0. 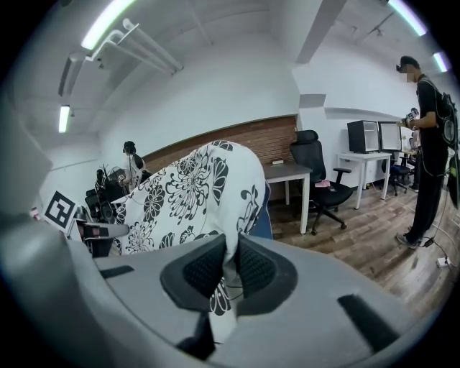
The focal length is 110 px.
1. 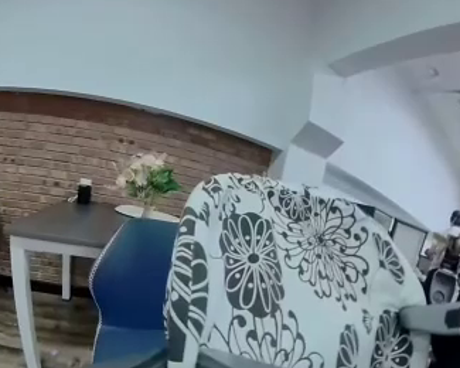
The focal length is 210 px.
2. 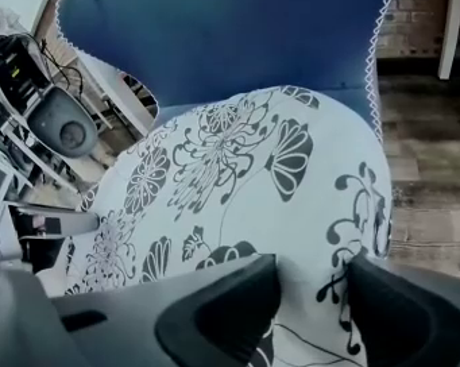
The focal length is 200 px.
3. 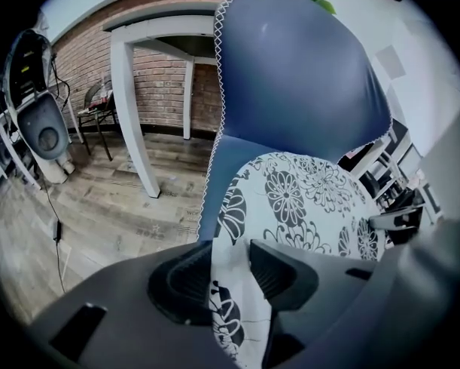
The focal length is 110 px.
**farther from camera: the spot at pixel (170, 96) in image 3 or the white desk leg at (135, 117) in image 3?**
the spot at pixel (170, 96) in image 3

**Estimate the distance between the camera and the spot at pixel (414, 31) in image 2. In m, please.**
0.50 m

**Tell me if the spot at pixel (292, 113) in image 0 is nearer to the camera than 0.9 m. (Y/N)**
N

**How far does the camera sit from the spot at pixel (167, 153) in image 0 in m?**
2.01 m

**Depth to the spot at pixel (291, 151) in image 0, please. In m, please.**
1.26 m

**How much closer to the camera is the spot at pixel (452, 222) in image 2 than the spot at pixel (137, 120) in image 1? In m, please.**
1.03 m

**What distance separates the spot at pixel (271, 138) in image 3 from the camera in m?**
0.23 m

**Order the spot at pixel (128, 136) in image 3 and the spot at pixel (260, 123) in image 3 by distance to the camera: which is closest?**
the spot at pixel (260, 123) in image 3

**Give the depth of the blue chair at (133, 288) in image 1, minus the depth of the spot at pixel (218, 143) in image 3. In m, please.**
0.38 m

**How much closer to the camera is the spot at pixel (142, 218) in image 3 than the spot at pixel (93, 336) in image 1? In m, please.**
0.41 m

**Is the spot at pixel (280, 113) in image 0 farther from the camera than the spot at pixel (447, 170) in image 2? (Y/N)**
Y

